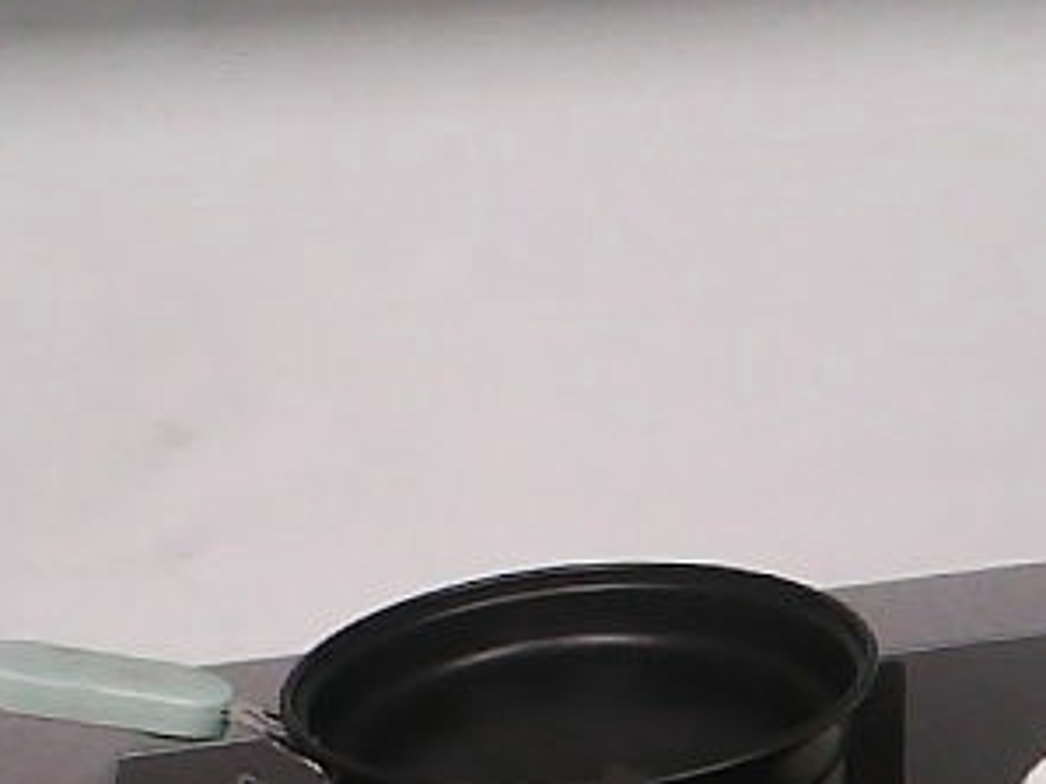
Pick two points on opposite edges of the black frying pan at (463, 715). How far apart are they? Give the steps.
Actual size: about 15.7 cm
Edge pixels: (281, 707), (855, 707)
Size in pixels = 855 - 281 = 574 px
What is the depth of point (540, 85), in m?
0.696
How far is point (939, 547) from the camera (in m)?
0.805
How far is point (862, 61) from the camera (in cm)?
71.7
